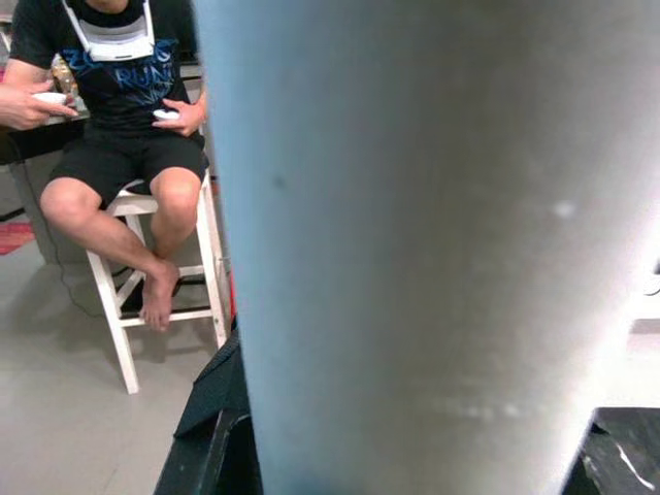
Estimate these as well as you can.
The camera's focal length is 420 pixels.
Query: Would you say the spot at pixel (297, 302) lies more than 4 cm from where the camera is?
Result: Yes
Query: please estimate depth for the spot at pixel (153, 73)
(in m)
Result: About 1.231 m
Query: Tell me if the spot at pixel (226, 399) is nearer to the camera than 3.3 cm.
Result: No
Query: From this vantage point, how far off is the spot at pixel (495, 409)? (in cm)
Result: About 5.3 cm
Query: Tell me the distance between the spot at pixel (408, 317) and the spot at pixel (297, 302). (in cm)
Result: About 1.4 cm
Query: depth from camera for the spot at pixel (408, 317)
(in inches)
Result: About 2.0 in
